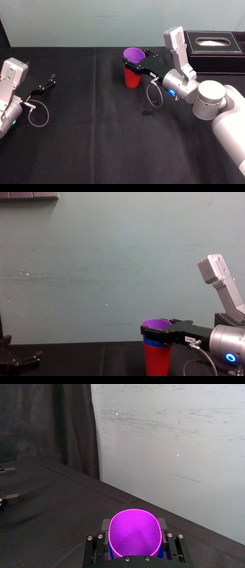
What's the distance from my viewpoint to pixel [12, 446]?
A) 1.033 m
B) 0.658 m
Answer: B
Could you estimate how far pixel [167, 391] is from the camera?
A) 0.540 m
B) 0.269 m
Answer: A
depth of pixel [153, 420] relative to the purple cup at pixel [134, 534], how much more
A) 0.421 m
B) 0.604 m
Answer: A
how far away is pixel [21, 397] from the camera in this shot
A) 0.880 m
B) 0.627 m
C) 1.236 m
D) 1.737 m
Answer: B
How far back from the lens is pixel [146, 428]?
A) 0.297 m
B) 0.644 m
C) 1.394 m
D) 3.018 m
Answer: B
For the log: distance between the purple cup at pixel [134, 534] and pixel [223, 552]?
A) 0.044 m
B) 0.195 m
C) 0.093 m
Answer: B
